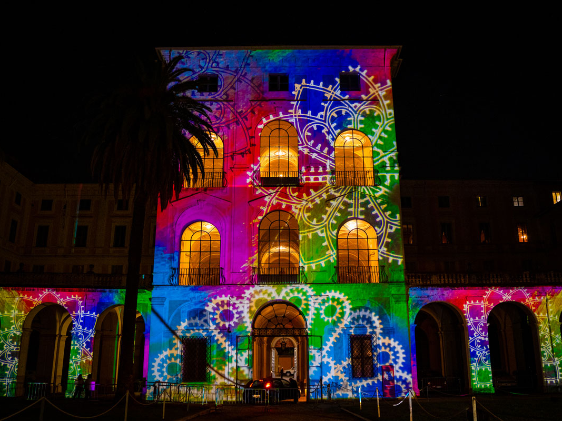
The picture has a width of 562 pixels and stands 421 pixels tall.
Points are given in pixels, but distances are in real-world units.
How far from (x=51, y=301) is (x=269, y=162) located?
15466mm

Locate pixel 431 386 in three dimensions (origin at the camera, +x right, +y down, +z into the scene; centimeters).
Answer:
(946, 1103, 3344)

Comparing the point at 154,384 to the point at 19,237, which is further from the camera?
the point at 19,237

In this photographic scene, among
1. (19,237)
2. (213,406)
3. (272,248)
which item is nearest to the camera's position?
(213,406)

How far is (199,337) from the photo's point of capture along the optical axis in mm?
30114

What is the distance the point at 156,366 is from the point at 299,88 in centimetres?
1866

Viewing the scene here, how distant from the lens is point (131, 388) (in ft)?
81.1

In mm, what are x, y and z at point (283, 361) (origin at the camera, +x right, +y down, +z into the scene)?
(256, 17942, 63664)

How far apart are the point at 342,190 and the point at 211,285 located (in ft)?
31.3

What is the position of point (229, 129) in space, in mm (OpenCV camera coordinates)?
(-3190, -5036, 33196)

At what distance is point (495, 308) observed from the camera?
1676 inches

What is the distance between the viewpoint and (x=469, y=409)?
53.2 feet

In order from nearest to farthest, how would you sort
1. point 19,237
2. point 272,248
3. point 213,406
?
point 213,406 < point 272,248 < point 19,237

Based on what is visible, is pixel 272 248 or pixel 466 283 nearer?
pixel 466 283

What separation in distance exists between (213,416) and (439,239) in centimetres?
3456

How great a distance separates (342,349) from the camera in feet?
97.4

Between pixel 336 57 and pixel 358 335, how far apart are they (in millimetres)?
17335

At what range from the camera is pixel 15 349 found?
3108 centimetres

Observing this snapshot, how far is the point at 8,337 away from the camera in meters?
31.2

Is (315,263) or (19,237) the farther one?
(19,237)

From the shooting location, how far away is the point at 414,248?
50878mm

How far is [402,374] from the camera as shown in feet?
96.0

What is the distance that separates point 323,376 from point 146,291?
38.1 ft
